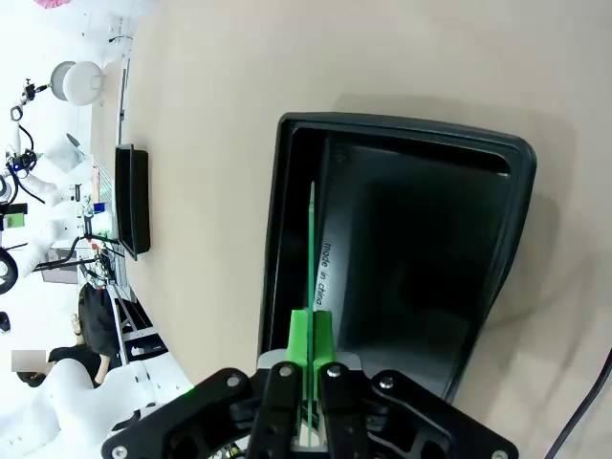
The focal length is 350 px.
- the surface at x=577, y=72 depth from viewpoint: 94 mm
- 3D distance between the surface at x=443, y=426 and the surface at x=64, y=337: 3353 mm
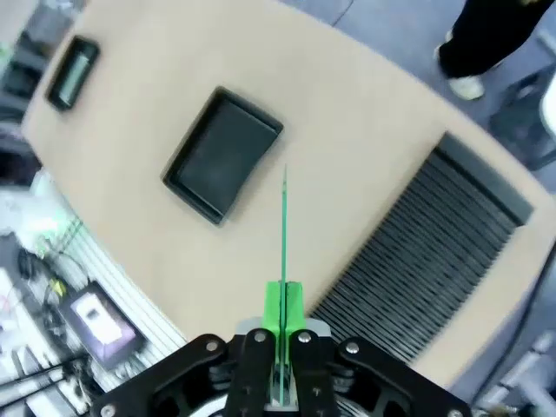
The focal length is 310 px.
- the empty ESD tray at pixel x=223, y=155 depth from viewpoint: 509 mm
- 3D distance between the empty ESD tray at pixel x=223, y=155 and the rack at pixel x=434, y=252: 367 mm
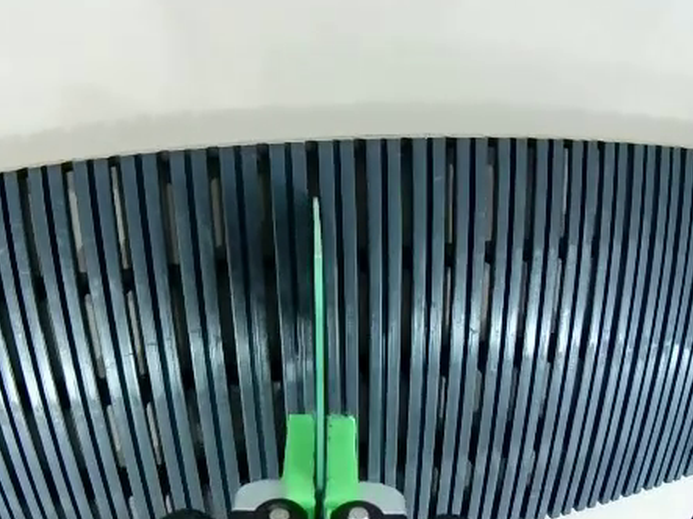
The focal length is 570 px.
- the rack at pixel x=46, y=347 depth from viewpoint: 176 mm
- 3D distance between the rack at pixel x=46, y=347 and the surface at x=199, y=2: 133 mm
